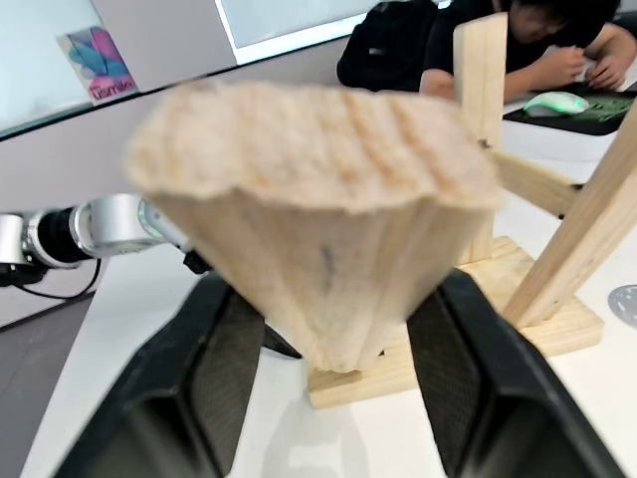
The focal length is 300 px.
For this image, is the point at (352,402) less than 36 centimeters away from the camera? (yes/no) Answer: yes
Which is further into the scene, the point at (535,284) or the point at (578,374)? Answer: the point at (578,374)
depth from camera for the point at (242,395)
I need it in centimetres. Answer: approx. 7.4 centimeters
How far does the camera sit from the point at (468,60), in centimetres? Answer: approx. 20.7 centimeters
